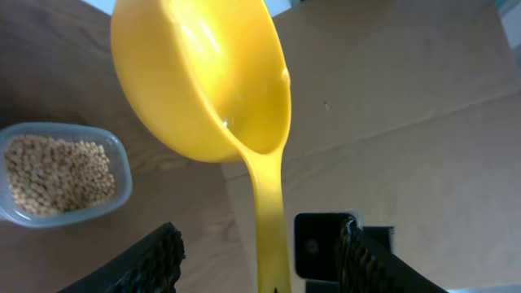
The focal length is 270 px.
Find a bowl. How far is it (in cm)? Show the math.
Position in the image: (71, 133)
Edges: (65, 124), (65, 224)
Apparent span = 224 − 124 = 100 px
Real span ≈ 12.1 cm
Distance from the camera = focal length × real span ÷ apparent span = 270 × 12.1 ÷ 100 = 32.7 cm
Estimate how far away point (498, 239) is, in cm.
58.2
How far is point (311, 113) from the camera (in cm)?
71.8
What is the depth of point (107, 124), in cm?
47.9
